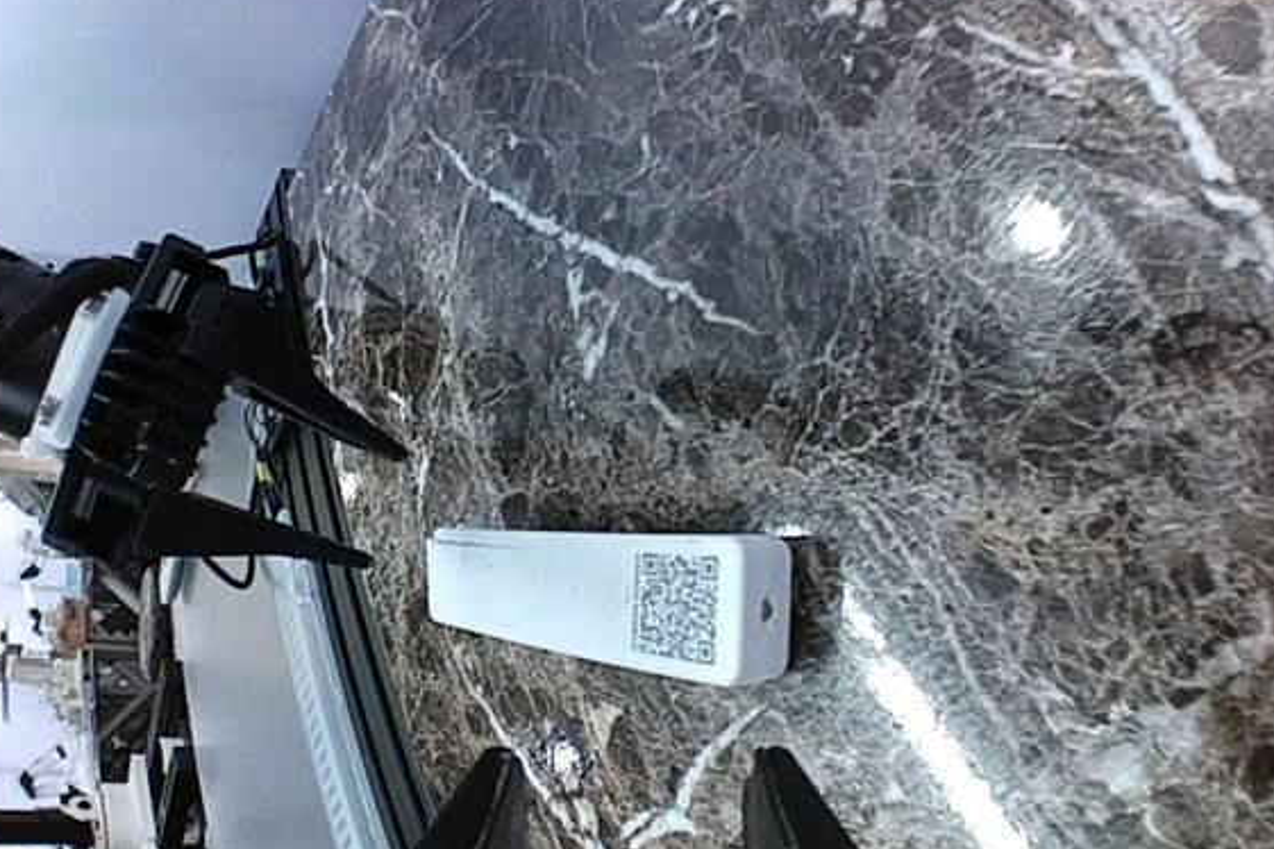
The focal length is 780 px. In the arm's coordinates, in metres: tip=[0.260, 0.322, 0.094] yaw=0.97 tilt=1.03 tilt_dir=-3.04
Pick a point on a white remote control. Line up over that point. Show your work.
White remote control: at (673, 607)
Going straight down, the gripper lands at: (931, 698)
Gap right in the picture: about -0.056 m
Gap up in the picture: about 0.023 m
Picture right, in the arm's axes = (cos(yaw), sin(yaw)) = (cos(0.97), sin(0.97)) = (0.565, 0.825)
Picture up, in the arm's axes = (-sin(yaw), cos(yaw)) = (-0.825, 0.565)
Move = gap right * picture right + gap up * picture up = -0.056 * (0.565, 0.825) + 0.023 * (-0.825, 0.565) = (-0.051, -0.033) m
Target = tip + move = (0.260, 0.322) + (-0.051, -0.033) = (0.209, 0.289) m
Distance to move = sqrt((-0.051)^2 + (-0.033)^2) = 0.061 m
Lined up already (within 0.02 m)? 0.061 >= 0.02, so no
